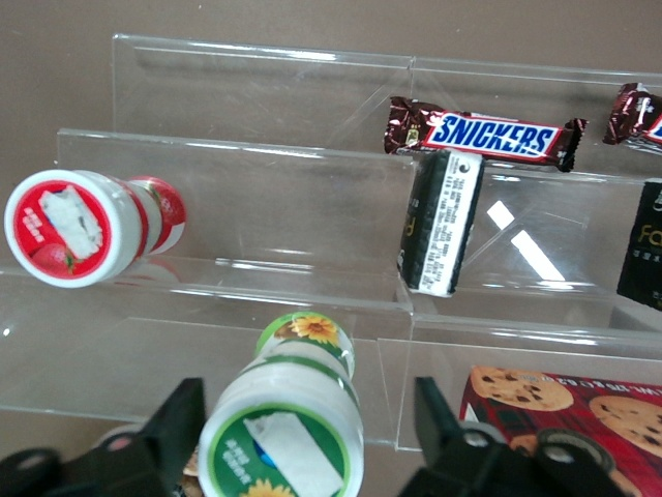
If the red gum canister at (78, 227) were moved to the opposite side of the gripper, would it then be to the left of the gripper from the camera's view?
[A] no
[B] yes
A
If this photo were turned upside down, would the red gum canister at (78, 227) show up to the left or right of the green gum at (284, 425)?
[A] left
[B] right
B
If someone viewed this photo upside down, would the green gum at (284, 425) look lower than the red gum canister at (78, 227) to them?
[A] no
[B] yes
A
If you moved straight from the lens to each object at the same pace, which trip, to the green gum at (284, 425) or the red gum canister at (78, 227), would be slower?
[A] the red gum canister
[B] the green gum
A
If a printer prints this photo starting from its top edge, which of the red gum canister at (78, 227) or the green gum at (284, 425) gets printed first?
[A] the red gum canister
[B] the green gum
A
